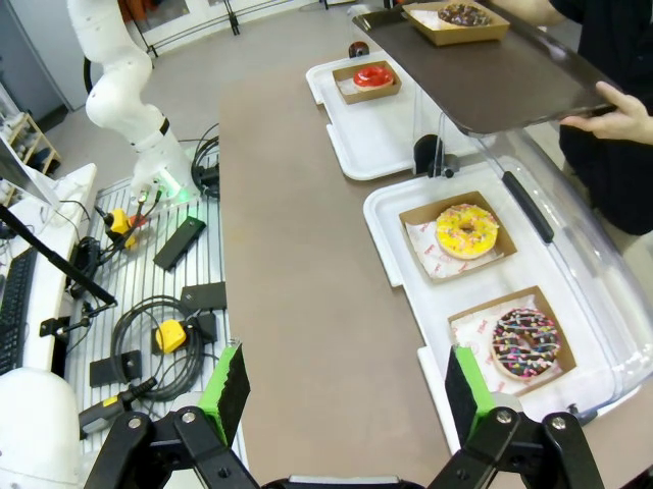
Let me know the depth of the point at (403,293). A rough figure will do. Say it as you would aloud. Fifty-three centimetres
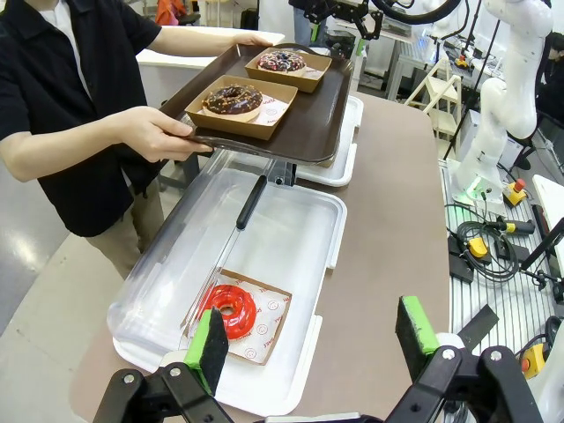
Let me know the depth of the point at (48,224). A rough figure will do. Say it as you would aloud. One hundred fifty-two centimetres
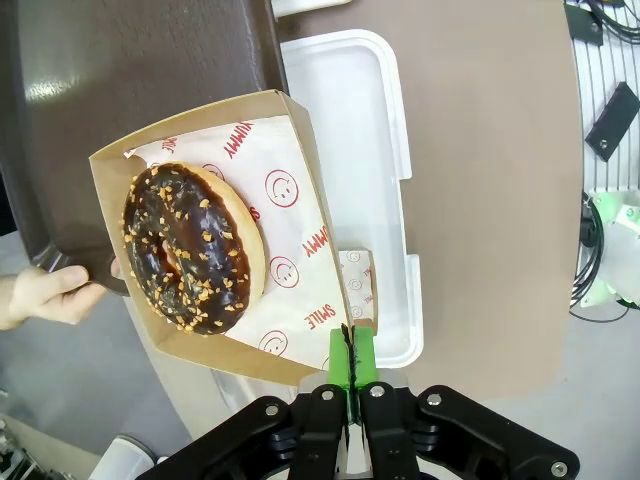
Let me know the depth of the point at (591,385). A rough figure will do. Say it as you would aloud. One hundred thirty centimetres
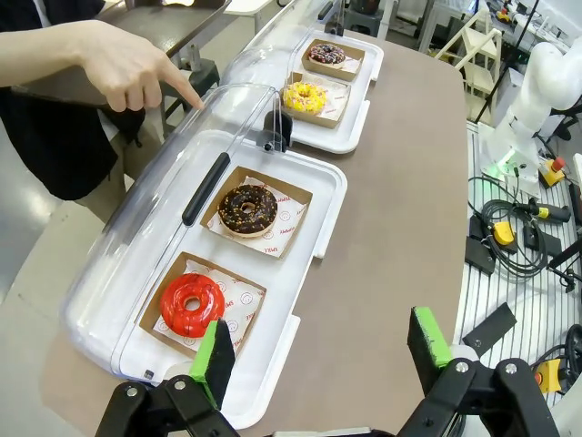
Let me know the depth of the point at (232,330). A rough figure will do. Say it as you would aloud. Forty-five centimetres
